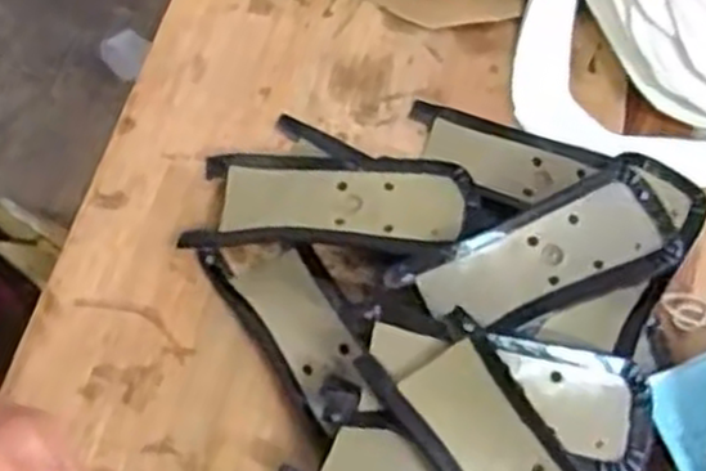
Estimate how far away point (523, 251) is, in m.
0.376
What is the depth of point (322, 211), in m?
0.394
